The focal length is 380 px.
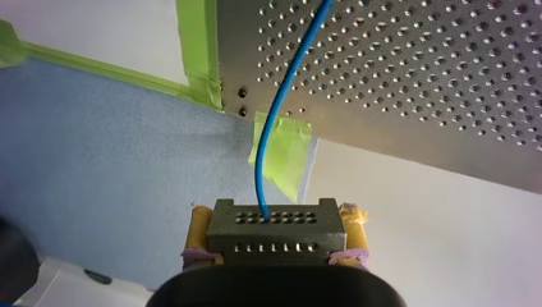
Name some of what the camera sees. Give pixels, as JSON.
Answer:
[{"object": "dark grey connector", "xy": [275, 237]}, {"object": "blue cable", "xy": [272, 115]}]

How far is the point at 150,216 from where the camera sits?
668 mm

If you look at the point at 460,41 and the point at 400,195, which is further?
the point at 400,195

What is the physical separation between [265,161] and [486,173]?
257 millimetres

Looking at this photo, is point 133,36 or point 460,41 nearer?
point 460,41

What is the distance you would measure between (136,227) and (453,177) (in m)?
0.53

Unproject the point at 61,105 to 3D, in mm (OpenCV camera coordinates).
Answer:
(-291, -81, 534)

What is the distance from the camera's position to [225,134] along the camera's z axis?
21.24 inches

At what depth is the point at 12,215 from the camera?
0.74 m

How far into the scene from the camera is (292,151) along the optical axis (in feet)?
1.49

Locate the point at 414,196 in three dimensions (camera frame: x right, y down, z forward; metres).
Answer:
(0.188, 0.042, 0.509)

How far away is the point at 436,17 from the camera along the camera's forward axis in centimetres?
32.9

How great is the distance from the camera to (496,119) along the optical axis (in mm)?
386

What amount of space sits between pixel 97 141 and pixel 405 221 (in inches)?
18.43

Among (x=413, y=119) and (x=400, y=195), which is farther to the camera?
(x=400, y=195)

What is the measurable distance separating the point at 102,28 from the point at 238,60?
0.527 feet

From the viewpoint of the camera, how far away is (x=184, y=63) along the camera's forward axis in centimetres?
44.6

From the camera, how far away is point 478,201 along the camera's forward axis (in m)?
0.48
